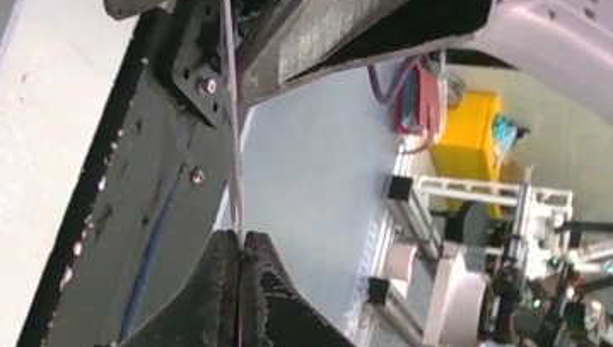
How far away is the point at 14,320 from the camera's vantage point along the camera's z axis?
30.9cm

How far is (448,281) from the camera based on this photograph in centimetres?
107.8

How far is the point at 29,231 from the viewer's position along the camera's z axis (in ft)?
1.018

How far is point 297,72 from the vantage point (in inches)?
7.54

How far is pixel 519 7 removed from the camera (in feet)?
1.224

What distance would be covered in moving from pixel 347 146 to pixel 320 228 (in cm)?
8.8

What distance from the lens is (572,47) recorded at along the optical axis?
0.393 metres

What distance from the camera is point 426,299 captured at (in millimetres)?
1074

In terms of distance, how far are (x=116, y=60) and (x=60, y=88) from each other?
4.1cm

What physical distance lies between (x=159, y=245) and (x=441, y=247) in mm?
688

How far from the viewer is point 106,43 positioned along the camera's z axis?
34.1cm

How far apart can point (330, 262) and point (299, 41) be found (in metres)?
0.534

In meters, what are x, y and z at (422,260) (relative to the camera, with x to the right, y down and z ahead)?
(0.156, 0.118, 1.024)

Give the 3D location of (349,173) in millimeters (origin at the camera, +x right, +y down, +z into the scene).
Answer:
(40, -1, 721)

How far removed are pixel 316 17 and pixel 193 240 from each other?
0.273 metres

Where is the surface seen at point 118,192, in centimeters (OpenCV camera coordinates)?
(-9.5, 0.9, 36.4)

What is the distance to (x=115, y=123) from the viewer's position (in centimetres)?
35.7
